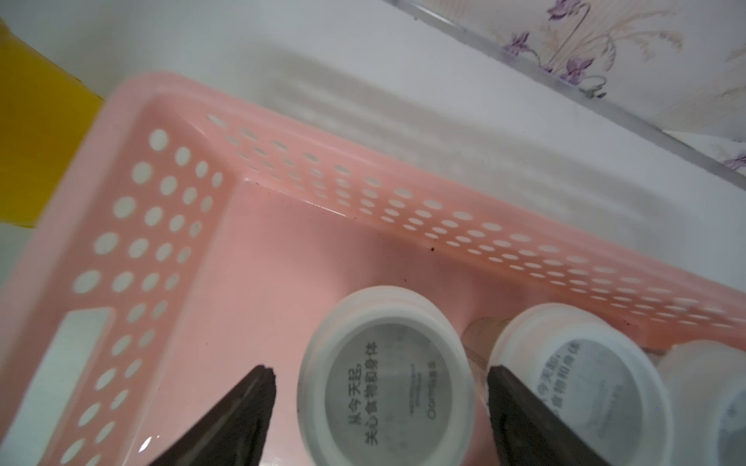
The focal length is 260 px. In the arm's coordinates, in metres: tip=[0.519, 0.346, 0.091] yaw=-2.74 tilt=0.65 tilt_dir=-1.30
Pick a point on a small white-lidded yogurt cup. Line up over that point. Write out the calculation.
Small white-lidded yogurt cup: pixel (384, 382)
Where the gripper would land: (373, 378)
Gap right in the picture ≈ 0.005 m
Gap up in the picture ≈ -0.001 m
Picture right, in the arm's axes = (cos(yaw), sin(yaw)) = (cos(-2.74), sin(-2.74)) = (-0.920, -0.391)
Picture up, in the arm's axes = (-sin(yaw), cos(yaw)) = (0.391, -0.920)
Move = gap right · picture right + gap up · picture up = 0.005 · (-0.920, -0.391) + (-0.001) · (0.391, -0.920) = (-0.005, -0.001) m
Target = tip + move = (0.519, 0.346) + (-0.005, -0.001) = (0.514, 0.345) m
Length of the move = √((-0.005)² + (-0.001)²) = 0.005 m
Lined up already (within 0.02 m)? 0.005 < 0.02, so yes
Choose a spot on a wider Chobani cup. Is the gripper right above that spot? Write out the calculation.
Wider Chobani cup: pixel (581, 366)
Where the gripper would land: (373, 378)
Gap right in the picture ≈ 0.087 m
Gap up in the picture ≈ 0.002 m
Picture right, in the arm's axes = (cos(yaw), sin(yaw)) = (cos(-2.74), sin(-2.74)) = (-0.920, -0.391)
Picture up, in the arm's axes = (-sin(yaw), cos(yaw)) = (0.391, -0.920)
Move = gap right · picture right + gap up · picture up = 0.087 · (-0.920, -0.391) + 0.002 · (0.391, -0.920) = (-0.079, -0.036) m
Target = tip + move = (0.519, 0.346) + (-0.079, -0.036) = (0.440, 0.310) m
Length of the move = √((-0.079)² + (-0.036)²) = 0.087 m
Lined up (within 0.02 m)? 0.087 ≥ 0.02, so no
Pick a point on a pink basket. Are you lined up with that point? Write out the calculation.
Pink basket: pixel (221, 219)
Where the gripper would land: (373, 378)
Gap right in the picture ≈ -0.095 m
Gap up in the picture ≈ 0.072 m
Picture right, in the arm's axes = (cos(yaw), sin(yaw)) = (cos(-2.74), sin(-2.74)) = (-0.920, -0.391)
Picture up, in the arm's axes = (-sin(yaw), cos(yaw)) = (0.391, -0.920)
Move = gap right · picture right + gap up · picture up = -0.095 · (-0.920, -0.391) + 0.072 · (0.391, -0.920) = (0.116, -0.029) m
Target = tip + move = (0.519, 0.346) + (0.116, -0.029) = (0.635, 0.317) m
Length of the move = √(0.116² + (-0.029)²) = 0.120 m
Lined up (within 0.02 m)? 0.120 ≥ 0.02, so no
